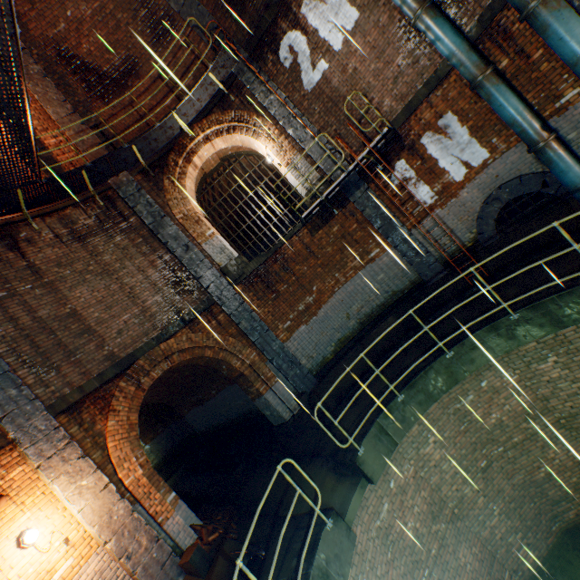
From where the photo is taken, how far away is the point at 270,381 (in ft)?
29.7

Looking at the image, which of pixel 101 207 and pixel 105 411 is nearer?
pixel 105 411

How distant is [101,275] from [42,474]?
4.94m

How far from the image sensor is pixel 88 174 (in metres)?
8.53

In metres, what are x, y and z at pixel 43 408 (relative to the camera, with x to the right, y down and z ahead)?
(-5.06, 2.43, 5.97)

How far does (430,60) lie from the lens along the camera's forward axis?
7.23 m

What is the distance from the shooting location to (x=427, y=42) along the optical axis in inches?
279

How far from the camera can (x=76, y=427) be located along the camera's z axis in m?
6.29

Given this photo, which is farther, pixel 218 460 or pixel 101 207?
pixel 218 460

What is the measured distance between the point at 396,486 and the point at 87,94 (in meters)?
14.1

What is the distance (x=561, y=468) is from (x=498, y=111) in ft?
26.8

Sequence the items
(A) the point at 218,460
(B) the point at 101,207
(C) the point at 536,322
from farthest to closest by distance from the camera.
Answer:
(A) the point at 218,460 > (B) the point at 101,207 > (C) the point at 536,322

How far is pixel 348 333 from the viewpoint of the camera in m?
9.91

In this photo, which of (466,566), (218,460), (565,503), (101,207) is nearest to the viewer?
(466,566)

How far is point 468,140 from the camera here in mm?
7605

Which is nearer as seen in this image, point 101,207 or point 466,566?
point 466,566

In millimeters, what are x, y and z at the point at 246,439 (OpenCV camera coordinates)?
(-1752, 6068, 11805)

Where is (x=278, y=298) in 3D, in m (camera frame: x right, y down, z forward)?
(-0.38, 0.29, 9.83)

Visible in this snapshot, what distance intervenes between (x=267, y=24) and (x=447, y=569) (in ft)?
47.5

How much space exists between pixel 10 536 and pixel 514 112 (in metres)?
12.5

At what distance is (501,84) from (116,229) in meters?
10.7

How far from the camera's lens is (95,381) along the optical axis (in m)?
6.93

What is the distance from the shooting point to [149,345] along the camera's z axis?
26.3ft
